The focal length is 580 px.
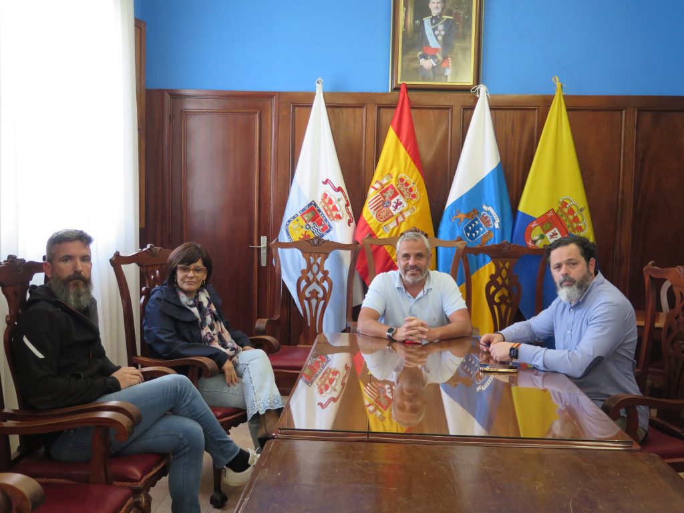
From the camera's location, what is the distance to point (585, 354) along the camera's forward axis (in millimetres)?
2098

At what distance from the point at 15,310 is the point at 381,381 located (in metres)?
1.20

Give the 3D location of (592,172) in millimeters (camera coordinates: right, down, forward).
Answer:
(1673, -561, 3873)

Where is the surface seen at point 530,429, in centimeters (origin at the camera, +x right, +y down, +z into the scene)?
(47, 43, 144)

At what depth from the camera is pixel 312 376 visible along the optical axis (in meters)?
1.91

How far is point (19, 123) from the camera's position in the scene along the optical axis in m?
2.55

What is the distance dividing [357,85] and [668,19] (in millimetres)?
2097

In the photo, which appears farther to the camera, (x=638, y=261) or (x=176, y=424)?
(x=638, y=261)

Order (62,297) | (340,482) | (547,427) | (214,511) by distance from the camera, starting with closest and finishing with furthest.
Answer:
(340,482) → (547,427) → (62,297) → (214,511)

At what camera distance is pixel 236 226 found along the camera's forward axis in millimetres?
4066

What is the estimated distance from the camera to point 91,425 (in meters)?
1.70

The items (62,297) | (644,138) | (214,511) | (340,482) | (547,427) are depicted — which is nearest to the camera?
(340,482)

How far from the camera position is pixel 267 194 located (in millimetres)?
4047

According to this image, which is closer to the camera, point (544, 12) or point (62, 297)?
point (62, 297)

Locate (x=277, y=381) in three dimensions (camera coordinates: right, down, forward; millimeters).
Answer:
(-342, 665, 3074)

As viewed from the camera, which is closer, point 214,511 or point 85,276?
point 85,276

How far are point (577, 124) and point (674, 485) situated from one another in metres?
3.13

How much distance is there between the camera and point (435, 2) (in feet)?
12.7

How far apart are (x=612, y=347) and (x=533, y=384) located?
0.48m

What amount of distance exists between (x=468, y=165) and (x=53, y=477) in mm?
2916

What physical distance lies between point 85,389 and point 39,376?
0.14 meters

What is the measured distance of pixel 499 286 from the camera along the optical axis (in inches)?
138

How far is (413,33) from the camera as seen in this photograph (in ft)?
12.8
